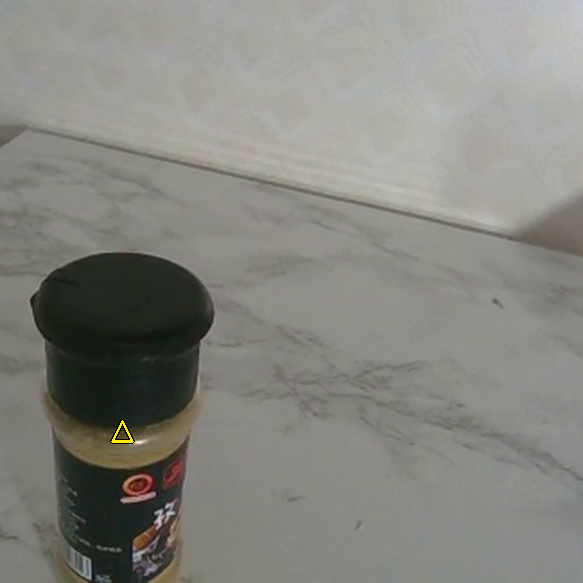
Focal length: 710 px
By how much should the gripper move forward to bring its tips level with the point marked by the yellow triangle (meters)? About 0.066 m
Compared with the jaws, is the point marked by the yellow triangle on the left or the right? Left
